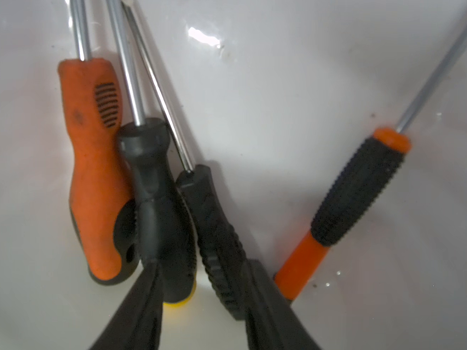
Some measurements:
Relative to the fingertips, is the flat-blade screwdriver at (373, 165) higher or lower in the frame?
In the frame, the flat-blade screwdriver at (373, 165) appears higher than the fingertips.
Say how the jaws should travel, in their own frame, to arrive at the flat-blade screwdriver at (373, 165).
Using the gripper's own axes, the move from the fingertips to the flat-blade screwdriver at (373, 165) is 6 cm right, 4 cm up and 1 cm forward.
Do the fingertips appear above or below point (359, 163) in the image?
The fingertips appear below point (359, 163) in the image.
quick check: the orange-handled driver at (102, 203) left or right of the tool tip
Aligning the TCP with the orange-handled driver at (102, 203) requires a shift to the left.
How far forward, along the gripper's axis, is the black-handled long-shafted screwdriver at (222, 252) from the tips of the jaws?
Along where the gripper points, the separation between its tips and the black-handled long-shafted screwdriver at (222, 252) is 1 cm.
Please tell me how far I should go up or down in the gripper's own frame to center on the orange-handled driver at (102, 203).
In the gripper's own frame, the vertical correction needed to align with the orange-handled driver at (102, 203) is 2 cm up.
